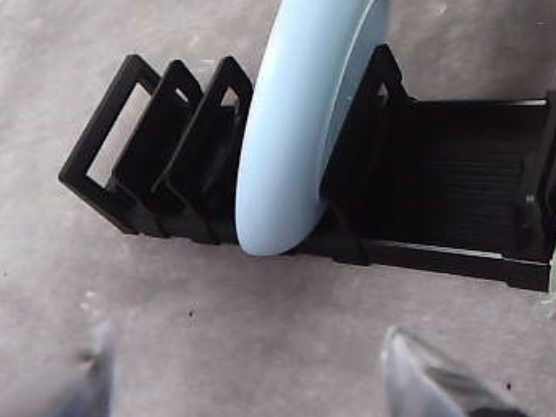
depth to the rack @ (x=450, y=188) = 0.44 m
lens-to-spot at pixel (x=464, y=349) distance = 0.39 m
the spot at pixel (x=382, y=172) z distance from camera = 0.46 m
the spot at pixel (x=346, y=115)/the spot at pixel (x=524, y=20) closer to camera = the spot at pixel (x=346, y=115)
measured depth of the spot at pixel (x=518, y=144) = 0.44 m
range delta the spot at pixel (x=479, y=89) minus the spot at pixel (x=509, y=356) = 0.11 m
